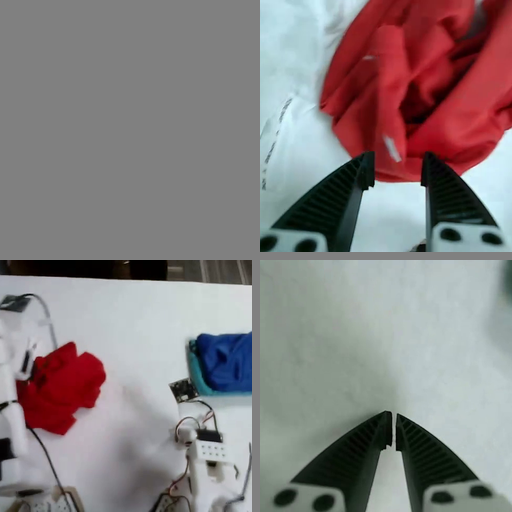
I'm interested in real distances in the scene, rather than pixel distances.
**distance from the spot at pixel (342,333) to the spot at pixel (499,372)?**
8.4 centimetres

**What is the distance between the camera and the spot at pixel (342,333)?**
12.0 centimetres

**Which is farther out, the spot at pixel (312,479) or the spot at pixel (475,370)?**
the spot at pixel (475,370)

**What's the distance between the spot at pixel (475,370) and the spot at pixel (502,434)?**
3.9 centimetres

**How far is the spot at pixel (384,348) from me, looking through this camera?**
12.1 centimetres

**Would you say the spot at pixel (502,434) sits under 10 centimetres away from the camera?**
no

